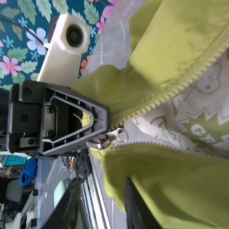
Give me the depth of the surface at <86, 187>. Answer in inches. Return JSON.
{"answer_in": 12.9}
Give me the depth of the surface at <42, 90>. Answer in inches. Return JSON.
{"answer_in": 4.9}
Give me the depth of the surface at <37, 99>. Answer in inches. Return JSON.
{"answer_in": 4.9}
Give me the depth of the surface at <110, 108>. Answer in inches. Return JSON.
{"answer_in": 4.2}
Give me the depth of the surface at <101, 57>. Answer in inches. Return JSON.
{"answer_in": 16.3}
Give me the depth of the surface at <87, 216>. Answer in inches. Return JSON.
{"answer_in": 12.0}
